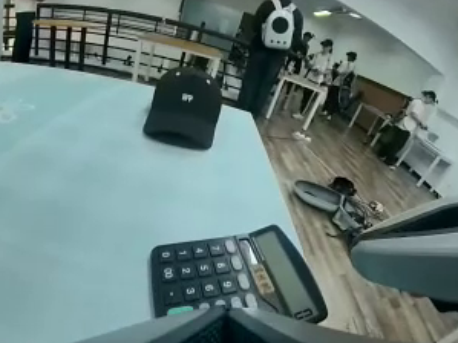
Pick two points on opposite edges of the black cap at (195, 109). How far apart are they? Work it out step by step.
Physical size ~ 14.5 cm
Edge pixels: (154, 97), (219, 117)
Size in pixels = sqrt((219 - 154)**2 + (117 - 97)**2) = 68 px
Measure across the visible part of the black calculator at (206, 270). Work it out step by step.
Physical size ~ 15.5 cm
Edge pixels: (150, 268), (311, 274)
Size in pixels = sqrt((311 - 150)**2 + (274 - 268)**2) = 161 px
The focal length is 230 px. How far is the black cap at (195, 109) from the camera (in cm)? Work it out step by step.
Depth = focal length * physical size / size in pixels = 230 * 14.5 / 68 = 49.0 cm
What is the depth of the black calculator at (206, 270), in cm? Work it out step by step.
Depth = focal length * physical size / size in pixels = 230 * 15.5 / 161 = 22.1 cm
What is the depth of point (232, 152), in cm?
48.1
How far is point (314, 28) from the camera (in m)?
5.673
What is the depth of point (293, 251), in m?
0.230
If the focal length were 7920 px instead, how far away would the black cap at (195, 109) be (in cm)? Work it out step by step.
Depth = focal length * physical size / size in pixels = 7920 * 14.5 / 68 = 1688.8 cm
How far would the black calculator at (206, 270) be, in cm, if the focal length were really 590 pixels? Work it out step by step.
Depth = focal length * physical size / size in pixels = 590 * 15.5 / 161 = 56.8 cm
